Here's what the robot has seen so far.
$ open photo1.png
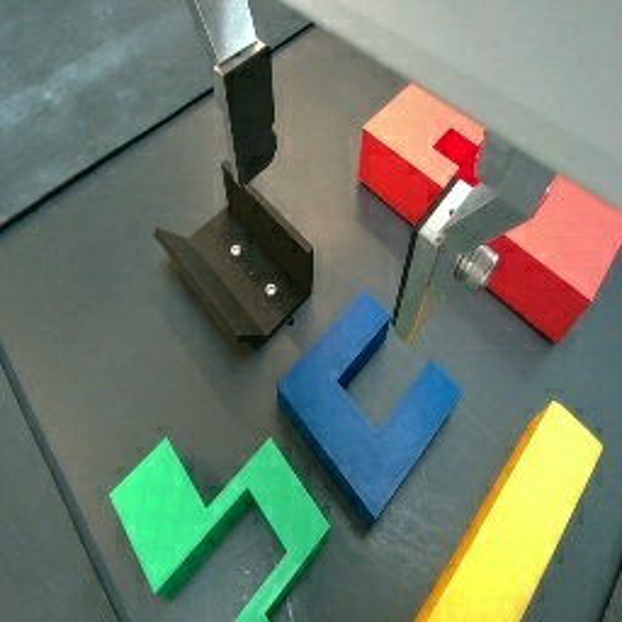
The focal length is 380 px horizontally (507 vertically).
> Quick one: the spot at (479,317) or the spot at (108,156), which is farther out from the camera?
The spot at (108,156).
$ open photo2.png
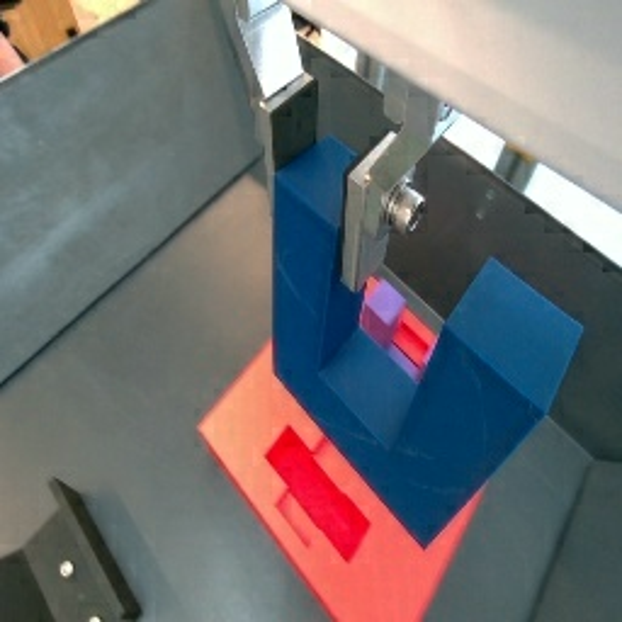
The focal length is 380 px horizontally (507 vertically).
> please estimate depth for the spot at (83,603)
Around 35.2 centimetres.
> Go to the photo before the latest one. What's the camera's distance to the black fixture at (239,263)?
Around 36.5 centimetres.
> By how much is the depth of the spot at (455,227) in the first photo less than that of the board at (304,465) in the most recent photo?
29.1 centimetres.
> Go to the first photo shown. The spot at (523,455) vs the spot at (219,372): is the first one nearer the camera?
Yes.
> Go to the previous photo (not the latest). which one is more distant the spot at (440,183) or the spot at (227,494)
The spot at (440,183).
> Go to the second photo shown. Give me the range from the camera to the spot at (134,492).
Around 39.9 centimetres.
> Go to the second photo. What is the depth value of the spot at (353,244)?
Around 12.4 centimetres.
